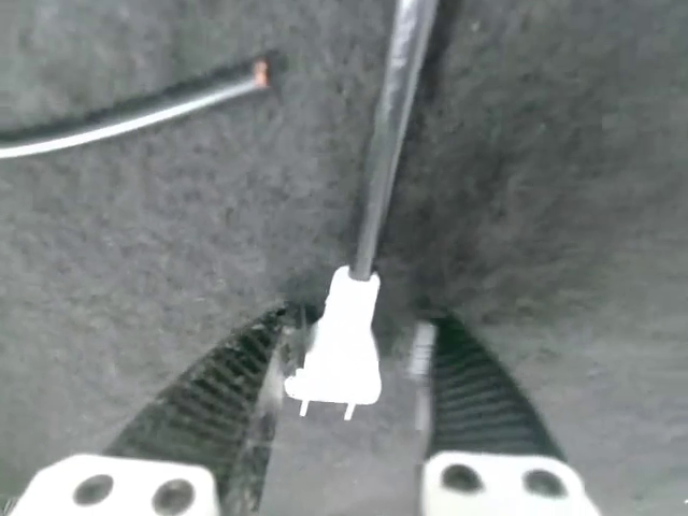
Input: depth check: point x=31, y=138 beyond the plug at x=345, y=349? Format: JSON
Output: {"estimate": false}
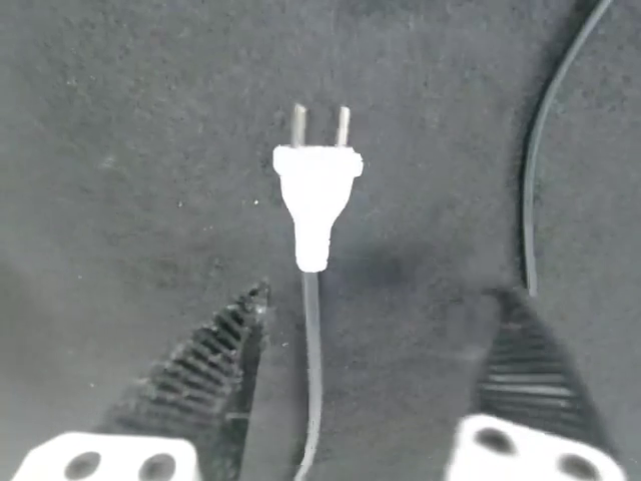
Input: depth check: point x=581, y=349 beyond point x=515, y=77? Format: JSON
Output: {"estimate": true}
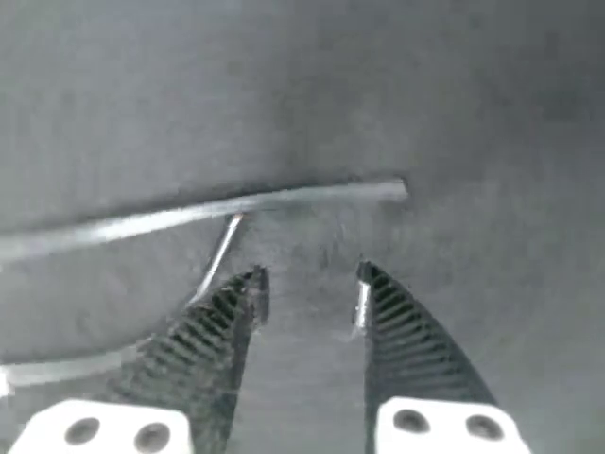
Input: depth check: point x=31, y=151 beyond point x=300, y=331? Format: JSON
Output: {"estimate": false}
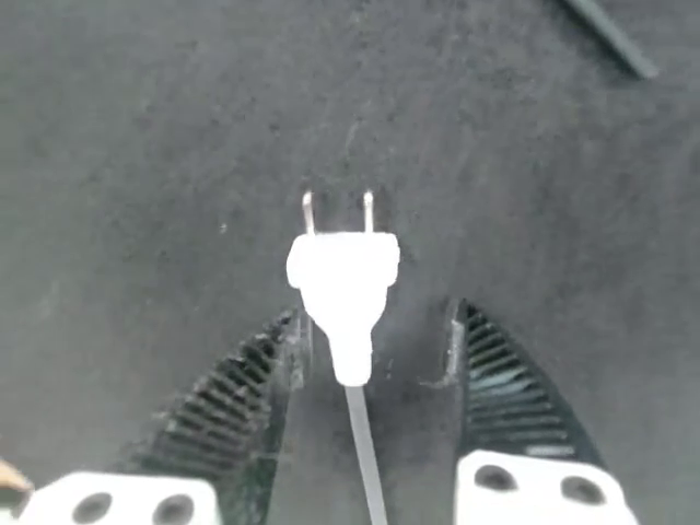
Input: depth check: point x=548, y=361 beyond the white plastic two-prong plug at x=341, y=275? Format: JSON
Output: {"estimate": true}
